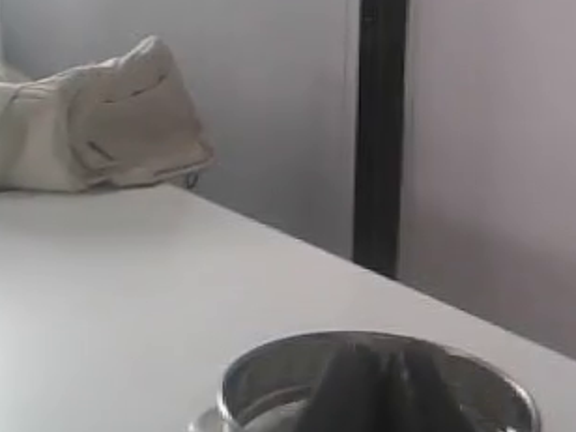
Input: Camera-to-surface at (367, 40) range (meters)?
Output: About 1.54 meters.
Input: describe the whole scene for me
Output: A white surface runs across the view, with a shiny round metal container at the bottom and dark, blurry gripper tips over it. A crumpled beige fabric item, probably a bag, sits at the far left. Behind the surface are plain pale panels split by a dark vertical strip.
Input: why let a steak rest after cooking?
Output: Resting helps the meat hold on to its juices so less runs out when you cut it.
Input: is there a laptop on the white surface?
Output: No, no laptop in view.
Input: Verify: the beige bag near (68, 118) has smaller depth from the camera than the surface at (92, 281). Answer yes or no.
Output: no
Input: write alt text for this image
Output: A round metal container in the foreground of a white surface, with a crumpled beige fabric item farther back.
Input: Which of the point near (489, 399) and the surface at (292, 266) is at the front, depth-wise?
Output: The point near (489, 399), I think.
